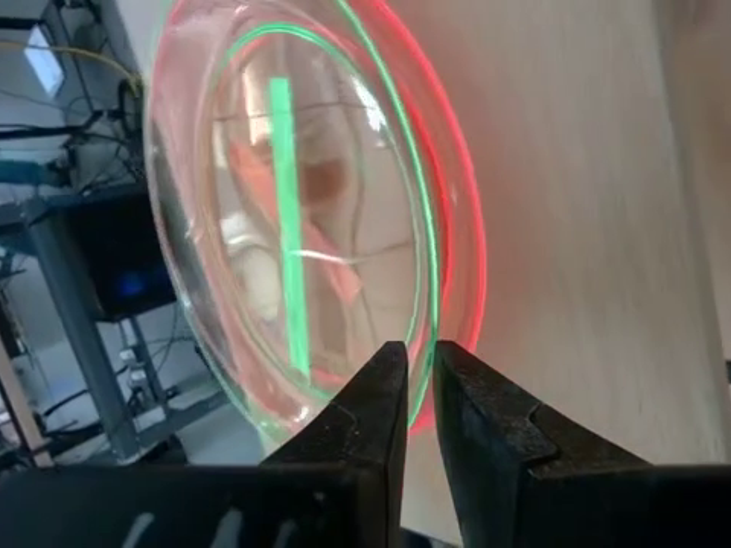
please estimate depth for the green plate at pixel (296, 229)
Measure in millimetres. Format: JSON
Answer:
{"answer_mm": 156}
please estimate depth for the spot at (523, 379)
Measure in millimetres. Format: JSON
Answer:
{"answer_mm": 120}
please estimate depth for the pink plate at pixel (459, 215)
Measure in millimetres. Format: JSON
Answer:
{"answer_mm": 118}
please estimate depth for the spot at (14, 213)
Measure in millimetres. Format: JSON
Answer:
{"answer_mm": 2265}
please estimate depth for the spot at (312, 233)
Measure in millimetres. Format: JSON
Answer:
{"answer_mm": 152}
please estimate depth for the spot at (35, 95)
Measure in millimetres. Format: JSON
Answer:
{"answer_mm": 2784}
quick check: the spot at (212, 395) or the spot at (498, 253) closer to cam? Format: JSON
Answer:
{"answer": "spot at (498, 253)"}
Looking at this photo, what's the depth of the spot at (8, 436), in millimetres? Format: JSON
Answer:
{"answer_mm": 2123}
